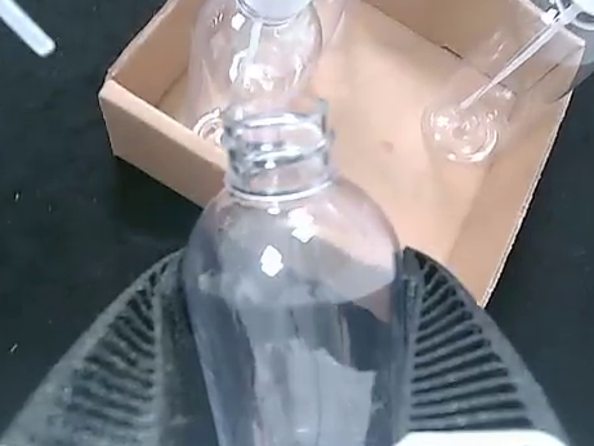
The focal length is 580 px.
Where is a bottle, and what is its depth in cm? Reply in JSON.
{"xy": [293, 267], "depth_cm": 10.9}
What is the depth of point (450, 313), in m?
0.108
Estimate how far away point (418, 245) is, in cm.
26.3
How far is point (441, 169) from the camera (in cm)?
28.0
